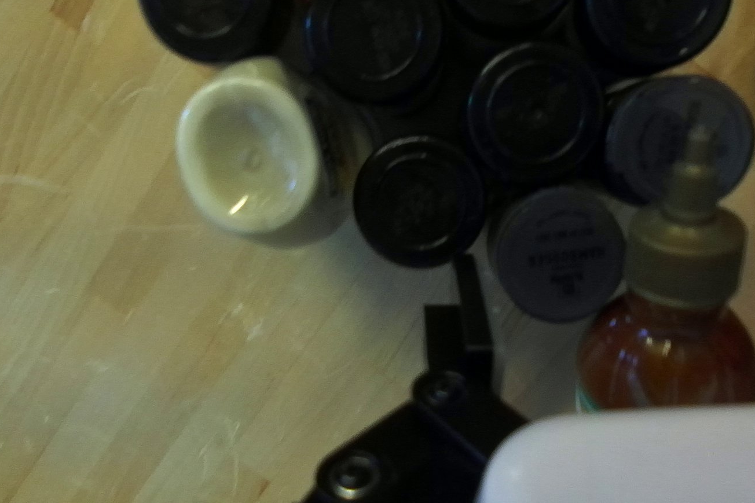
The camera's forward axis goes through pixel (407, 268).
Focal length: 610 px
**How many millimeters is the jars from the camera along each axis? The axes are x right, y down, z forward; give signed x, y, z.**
(40, -49, 189)

